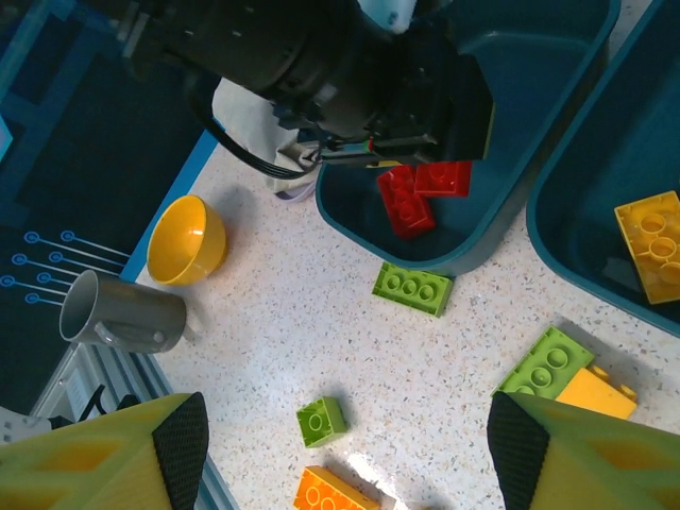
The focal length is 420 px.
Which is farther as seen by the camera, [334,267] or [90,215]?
[90,215]

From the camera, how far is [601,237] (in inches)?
10.94

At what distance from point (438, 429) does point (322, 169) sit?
230 mm

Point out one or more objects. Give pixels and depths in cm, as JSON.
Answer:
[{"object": "yellow lego", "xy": [653, 244], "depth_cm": 24.4}]

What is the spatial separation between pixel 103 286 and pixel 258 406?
8.47 inches

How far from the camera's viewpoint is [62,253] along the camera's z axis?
2.026ft

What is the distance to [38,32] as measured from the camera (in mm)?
492

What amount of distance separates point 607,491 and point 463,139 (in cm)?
19.2

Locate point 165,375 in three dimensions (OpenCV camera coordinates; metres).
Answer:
(-0.219, 0.144, 0.514)

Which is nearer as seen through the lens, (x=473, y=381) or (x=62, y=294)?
(x=473, y=381)

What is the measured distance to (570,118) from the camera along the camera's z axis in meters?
0.274

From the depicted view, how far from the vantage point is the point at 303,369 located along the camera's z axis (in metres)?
0.395

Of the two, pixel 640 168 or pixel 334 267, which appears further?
pixel 334 267

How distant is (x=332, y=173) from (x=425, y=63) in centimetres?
18.2

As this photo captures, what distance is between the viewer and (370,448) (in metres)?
0.332

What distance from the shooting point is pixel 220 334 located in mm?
478

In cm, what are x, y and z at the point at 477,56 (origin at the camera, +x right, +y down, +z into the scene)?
(12.6, -18.7, 38.2)

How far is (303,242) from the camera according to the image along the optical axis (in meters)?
0.445
